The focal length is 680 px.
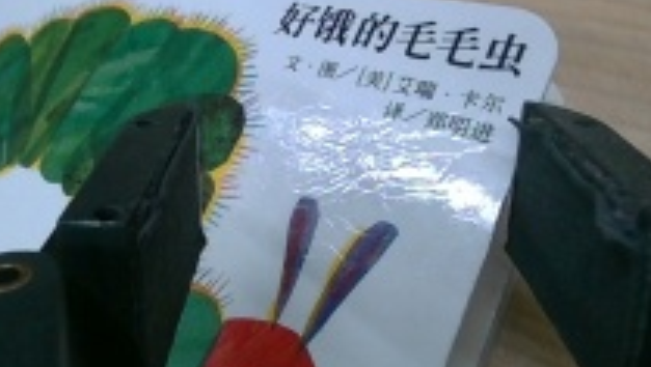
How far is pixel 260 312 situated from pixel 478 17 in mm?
69

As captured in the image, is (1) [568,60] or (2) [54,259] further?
(1) [568,60]

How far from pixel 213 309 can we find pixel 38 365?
71 mm

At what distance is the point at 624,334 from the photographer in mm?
77

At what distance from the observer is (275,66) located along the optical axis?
149mm

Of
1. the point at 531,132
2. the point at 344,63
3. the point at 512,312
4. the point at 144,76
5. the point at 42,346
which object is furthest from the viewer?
the point at 144,76

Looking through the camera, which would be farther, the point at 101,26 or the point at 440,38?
the point at 101,26

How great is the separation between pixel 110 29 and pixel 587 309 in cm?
14.4

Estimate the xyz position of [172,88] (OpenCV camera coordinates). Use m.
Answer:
(-0.037, -0.023, 0.162)

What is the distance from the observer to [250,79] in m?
0.152

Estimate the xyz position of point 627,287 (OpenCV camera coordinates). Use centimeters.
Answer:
(3.3, 1.1, 7.6)

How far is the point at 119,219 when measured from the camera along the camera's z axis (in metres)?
0.073

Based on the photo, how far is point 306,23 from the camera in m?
0.151

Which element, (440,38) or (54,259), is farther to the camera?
(440,38)

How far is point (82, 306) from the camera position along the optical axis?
0.075m

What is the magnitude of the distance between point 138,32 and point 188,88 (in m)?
0.028

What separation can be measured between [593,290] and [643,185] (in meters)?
0.014

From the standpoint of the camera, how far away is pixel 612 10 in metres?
0.146

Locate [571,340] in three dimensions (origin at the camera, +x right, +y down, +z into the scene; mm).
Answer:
(30, 19, 88)

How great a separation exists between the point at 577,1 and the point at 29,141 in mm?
143

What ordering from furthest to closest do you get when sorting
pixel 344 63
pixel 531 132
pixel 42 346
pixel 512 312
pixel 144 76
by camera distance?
pixel 144 76, pixel 344 63, pixel 512 312, pixel 531 132, pixel 42 346

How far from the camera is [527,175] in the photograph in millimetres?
96

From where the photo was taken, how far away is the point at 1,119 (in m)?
0.188
